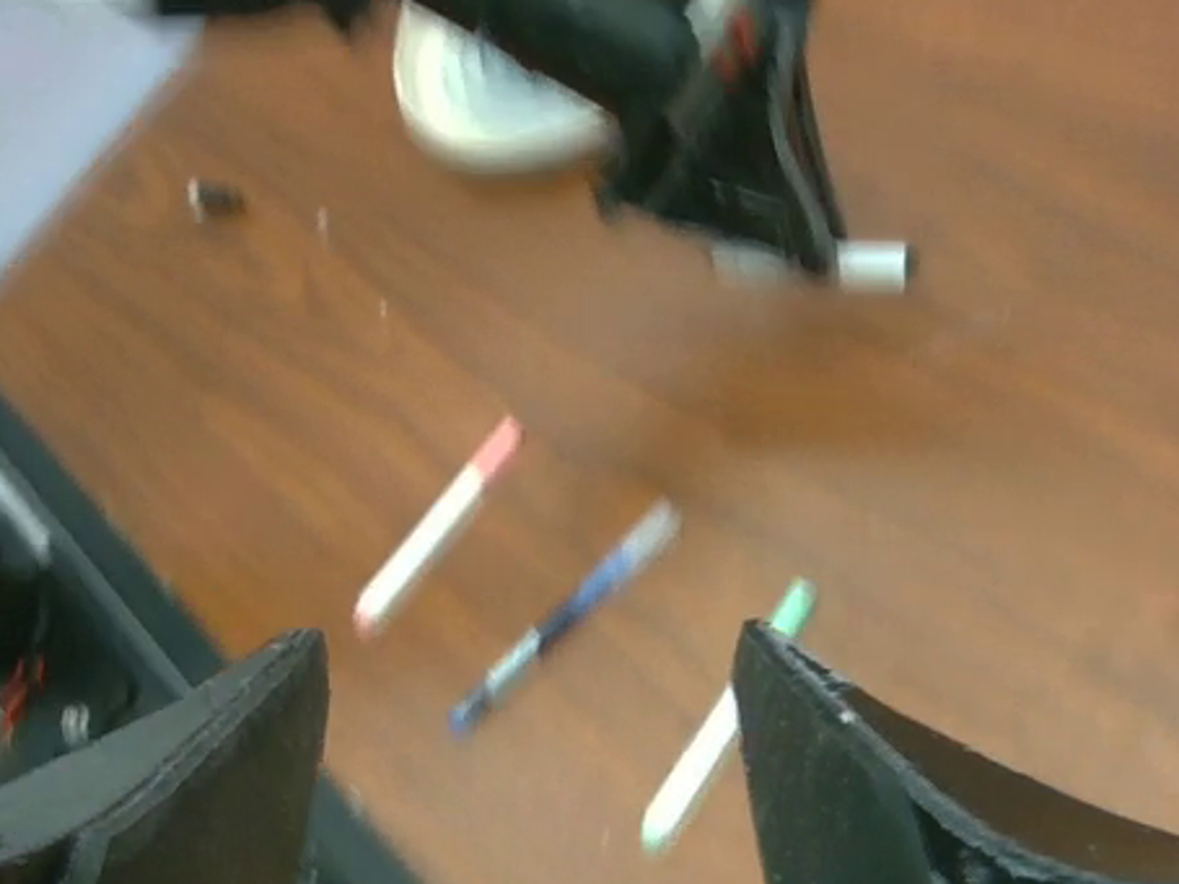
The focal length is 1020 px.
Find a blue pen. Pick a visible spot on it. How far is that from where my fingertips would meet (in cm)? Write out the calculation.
Where the fingertips would meet: at (526, 641), depth: about 14.9 cm
Blue pen: at (633, 553), depth: about 46.4 cm
Ahead = object depth - fingertip depth = 46.4 - 14.9 = 31.5 cm
Right of the fingertips: about 4.6 cm
Down from the fingertips: about -0.2 cm
Straight-line distance = sqrt(ahead^2 + right^2 + down^2) = sqrt(31.5^2 + 4.6^2 + (-0.2)^2) = 31.8 cm
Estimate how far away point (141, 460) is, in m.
0.609
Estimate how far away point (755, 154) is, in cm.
36.0
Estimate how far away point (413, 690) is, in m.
0.489
